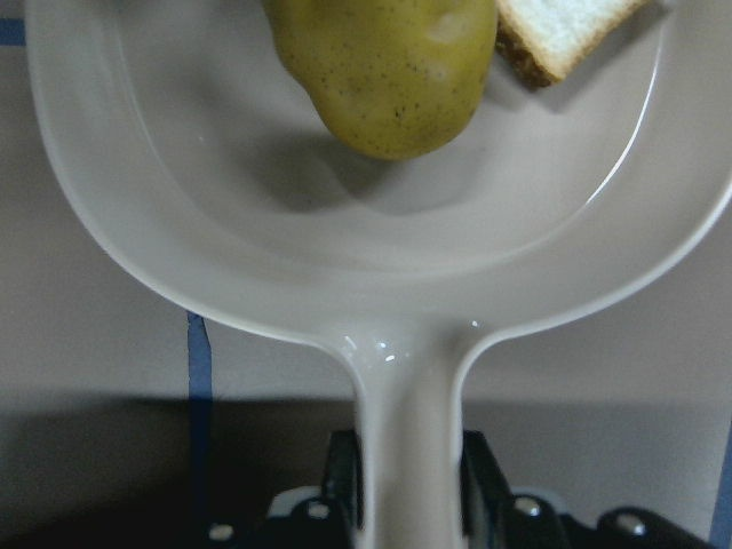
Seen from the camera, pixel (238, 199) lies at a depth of 0.219m.
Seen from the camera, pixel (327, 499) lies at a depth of 0.118m.
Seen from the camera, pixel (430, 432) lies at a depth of 0.151m.
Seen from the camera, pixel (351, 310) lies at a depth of 0.174m.
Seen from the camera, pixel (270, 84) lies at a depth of 0.212m.
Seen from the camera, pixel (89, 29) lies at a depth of 0.197m.
